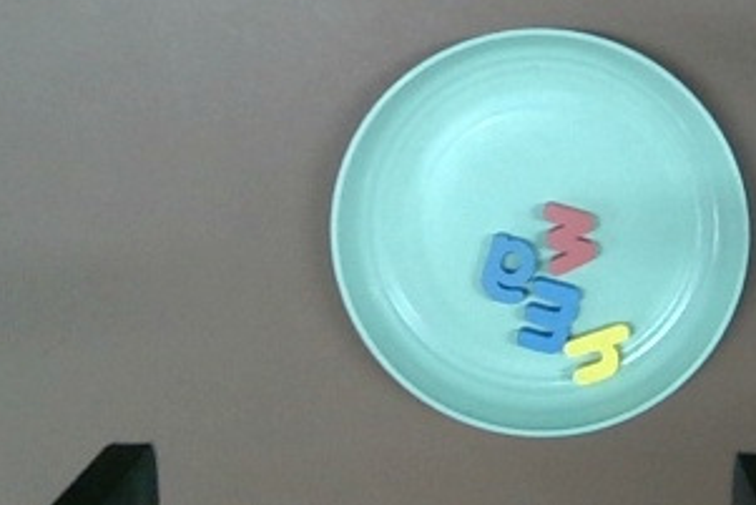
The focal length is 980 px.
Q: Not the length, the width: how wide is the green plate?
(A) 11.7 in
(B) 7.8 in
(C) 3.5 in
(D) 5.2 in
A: B
